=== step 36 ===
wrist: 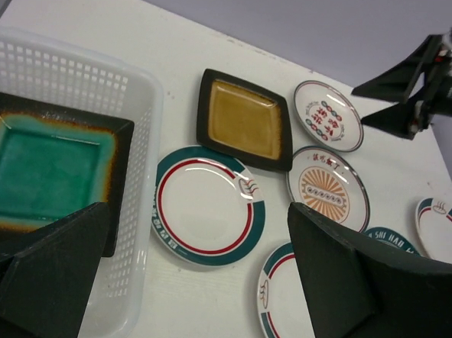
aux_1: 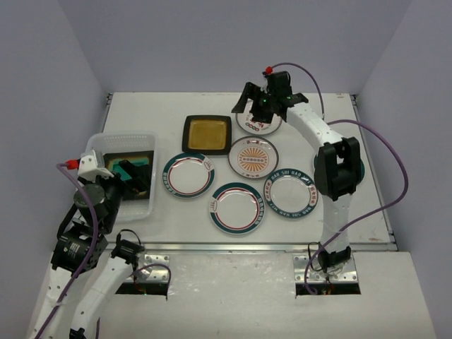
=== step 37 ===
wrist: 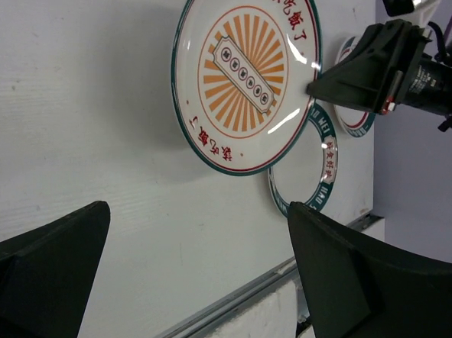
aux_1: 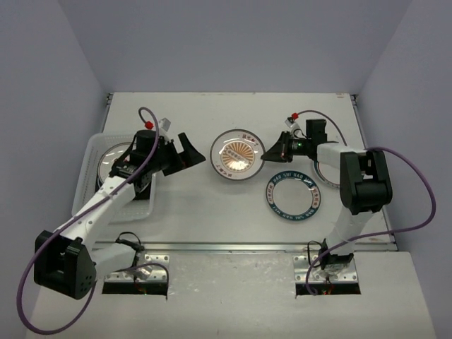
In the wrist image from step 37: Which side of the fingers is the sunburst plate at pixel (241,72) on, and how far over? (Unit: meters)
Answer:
0.036 to the right
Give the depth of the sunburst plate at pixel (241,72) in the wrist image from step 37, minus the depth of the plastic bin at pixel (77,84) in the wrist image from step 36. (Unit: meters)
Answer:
-0.134
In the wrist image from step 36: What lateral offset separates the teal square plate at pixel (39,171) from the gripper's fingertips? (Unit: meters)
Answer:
0.212 to the left
